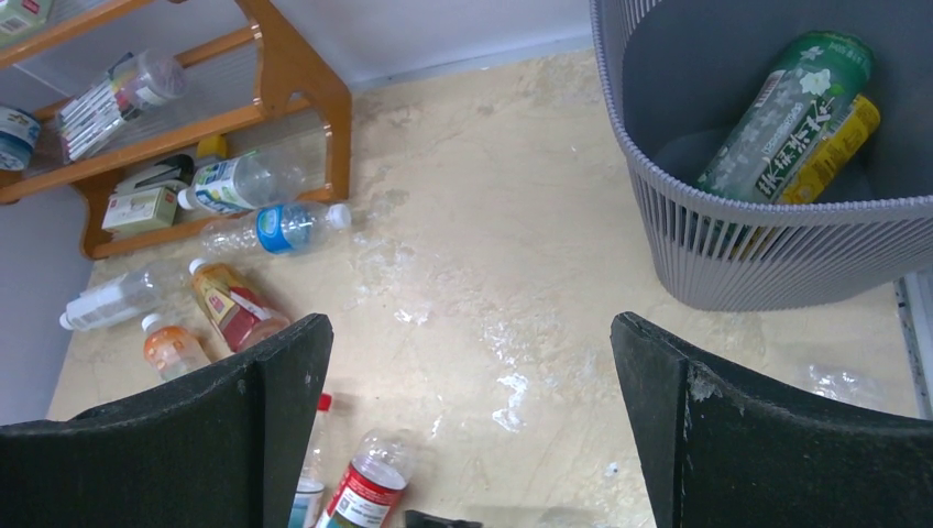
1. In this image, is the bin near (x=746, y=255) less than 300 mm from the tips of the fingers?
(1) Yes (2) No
(1)
